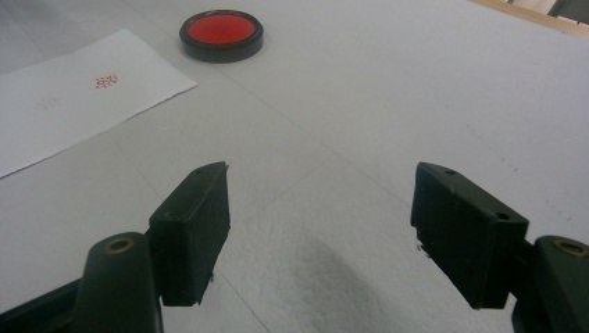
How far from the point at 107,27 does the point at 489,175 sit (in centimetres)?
32.5

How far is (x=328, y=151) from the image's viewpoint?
7.14 inches

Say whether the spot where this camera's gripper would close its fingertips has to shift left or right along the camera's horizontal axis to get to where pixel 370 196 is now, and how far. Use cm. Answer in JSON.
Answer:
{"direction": "right", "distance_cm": 3.2}

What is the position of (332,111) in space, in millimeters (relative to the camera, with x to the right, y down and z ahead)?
(26, -37, 206)

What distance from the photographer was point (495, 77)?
0.793ft

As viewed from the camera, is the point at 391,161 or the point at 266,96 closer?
the point at 391,161

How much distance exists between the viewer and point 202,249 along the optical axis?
7.4 centimetres

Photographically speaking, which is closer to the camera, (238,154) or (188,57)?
(238,154)

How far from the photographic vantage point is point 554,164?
18.1 cm

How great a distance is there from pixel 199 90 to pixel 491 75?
229 millimetres

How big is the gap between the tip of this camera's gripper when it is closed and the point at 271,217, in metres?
0.047

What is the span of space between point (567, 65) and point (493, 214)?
285mm

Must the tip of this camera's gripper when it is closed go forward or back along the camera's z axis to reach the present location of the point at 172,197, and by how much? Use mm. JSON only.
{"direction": "back", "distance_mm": 36}

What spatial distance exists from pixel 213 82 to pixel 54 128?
0.103m

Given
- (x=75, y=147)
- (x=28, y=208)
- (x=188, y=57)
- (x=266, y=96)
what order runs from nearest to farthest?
1. (x=28, y=208)
2. (x=75, y=147)
3. (x=266, y=96)
4. (x=188, y=57)

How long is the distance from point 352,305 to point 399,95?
15.5 cm

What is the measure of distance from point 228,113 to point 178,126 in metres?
0.033

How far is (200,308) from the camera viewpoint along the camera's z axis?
12.2 cm

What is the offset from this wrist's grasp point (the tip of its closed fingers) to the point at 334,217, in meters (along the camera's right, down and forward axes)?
(0.011, 0.019, 0.040)

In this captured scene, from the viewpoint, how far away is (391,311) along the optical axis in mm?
124

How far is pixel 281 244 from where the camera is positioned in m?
0.142

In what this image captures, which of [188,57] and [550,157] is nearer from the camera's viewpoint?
[550,157]

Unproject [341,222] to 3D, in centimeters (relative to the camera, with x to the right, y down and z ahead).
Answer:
(2.3, 2.8, 15.0)

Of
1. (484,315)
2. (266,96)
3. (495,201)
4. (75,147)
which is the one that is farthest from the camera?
(266,96)

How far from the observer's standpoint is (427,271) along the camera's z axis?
0.445 feet

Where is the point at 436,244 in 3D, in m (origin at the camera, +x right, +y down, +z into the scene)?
(0.040, 0.022, 0.084)

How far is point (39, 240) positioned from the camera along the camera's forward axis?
0.138 m
